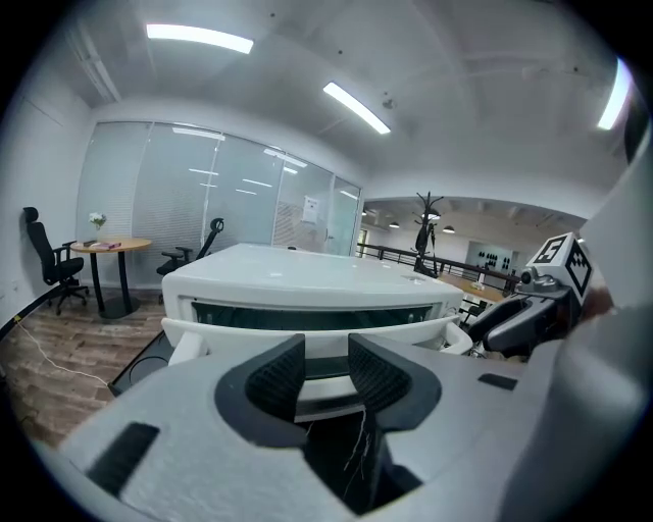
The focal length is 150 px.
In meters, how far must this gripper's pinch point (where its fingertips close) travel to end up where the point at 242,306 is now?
0.088

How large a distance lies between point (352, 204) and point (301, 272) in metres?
3.672

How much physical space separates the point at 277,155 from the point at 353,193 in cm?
194.0

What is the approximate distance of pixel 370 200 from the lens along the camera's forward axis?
3590mm

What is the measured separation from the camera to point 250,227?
7.477 ft

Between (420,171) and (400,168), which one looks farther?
(400,168)

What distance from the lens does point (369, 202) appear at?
12.709 feet

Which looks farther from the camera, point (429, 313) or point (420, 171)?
point (420, 171)

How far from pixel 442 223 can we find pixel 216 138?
6.013 meters

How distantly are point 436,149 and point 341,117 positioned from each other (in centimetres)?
193.9

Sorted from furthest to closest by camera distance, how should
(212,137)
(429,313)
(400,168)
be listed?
(400,168), (212,137), (429,313)

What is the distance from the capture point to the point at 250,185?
211.7cm

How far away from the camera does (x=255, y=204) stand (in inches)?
88.25

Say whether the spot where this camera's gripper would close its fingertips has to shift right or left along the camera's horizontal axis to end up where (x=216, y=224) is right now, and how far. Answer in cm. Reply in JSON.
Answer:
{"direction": "left", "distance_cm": 143.3}

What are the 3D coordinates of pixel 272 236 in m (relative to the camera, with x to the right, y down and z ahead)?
(-0.914, -0.407, 2.546)

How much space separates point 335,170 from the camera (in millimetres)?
3010

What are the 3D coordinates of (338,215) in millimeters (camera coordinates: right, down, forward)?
(271, -985, 3348)

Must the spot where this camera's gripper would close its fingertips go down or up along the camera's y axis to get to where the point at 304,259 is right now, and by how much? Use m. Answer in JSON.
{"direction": "up", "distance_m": 0.054}

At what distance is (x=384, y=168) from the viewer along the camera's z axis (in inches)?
125.53

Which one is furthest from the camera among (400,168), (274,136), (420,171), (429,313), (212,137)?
(400,168)

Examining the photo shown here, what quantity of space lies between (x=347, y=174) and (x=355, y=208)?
825 millimetres

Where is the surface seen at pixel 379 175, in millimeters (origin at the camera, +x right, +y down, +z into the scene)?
(1268, -2013, 3310)

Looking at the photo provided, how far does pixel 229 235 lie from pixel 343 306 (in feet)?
8.162

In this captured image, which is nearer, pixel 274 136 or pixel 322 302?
pixel 322 302

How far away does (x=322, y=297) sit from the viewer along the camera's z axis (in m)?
0.144

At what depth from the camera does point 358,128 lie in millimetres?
2616

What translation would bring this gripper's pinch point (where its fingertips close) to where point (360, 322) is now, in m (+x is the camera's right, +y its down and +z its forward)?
(0.072, 0.094, 0.227)
